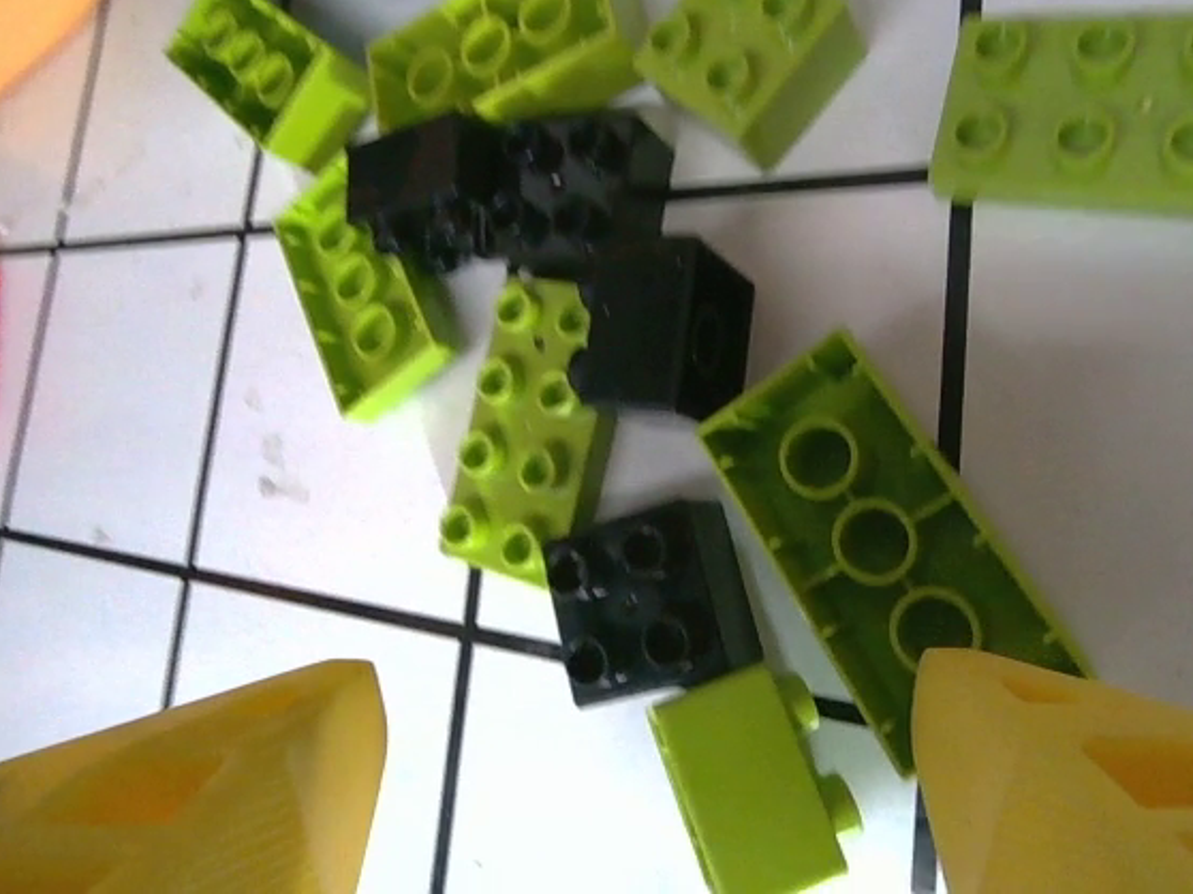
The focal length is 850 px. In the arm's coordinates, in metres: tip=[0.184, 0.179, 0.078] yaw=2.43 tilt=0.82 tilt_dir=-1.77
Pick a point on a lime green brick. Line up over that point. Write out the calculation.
Lime green brick: pixel (757, 48)
Where the gripper would land: (791, 660)
Gap right in the picture ≈ 0.002 m
Gap up in the picture ≈ 0.110 m
Picture right, in the arm's axes = (cos(yaw), sin(yaw)) = (cos(2.43), sin(2.43)) = (-0.757, 0.653)
Picture up, in the arm's axes = (-sin(yaw), cos(yaw)) = (-0.653, -0.757)
Move = gap right · picture right + gap up · picture up = 0.002 · (-0.757, 0.653) + 0.110 · (-0.653, -0.757) = (-0.073, -0.082) m
Target = tip + move = (0.184, 0.179) + (-0.073, -0.082) = (0.111, 0.097) m
Length of the move = √((-0.073)² + (-0.082)²) = 0.110 m
Lined up already (within 0.02 m)? 0.110 ≥ 0.02, so no
